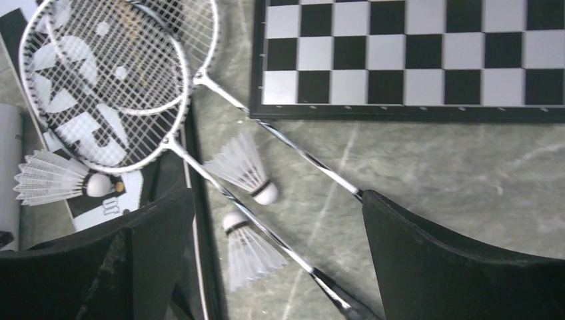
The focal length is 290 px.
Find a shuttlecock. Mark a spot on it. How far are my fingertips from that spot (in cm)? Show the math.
Where the fingertips would meet: pixel (276, 195), depth ≈ 14.9 cm
Shuttlecock: pixel (55, 179), depth ≈ 32.1 cm
Forward = object depth − fingertip depth = 32.1 − 14.9 = 17.2 cm
Right of the fingertips ≈ -25.5 cm
Down from the fingertips ≈ 0.5 cm
Straight-line distance = √(forward² + right² + down²) = √(17.2² + (-25.5)² + 0.5²) = 30.8 cm
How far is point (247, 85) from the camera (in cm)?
33.3
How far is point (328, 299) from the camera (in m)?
0.309
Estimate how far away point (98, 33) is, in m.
0.353
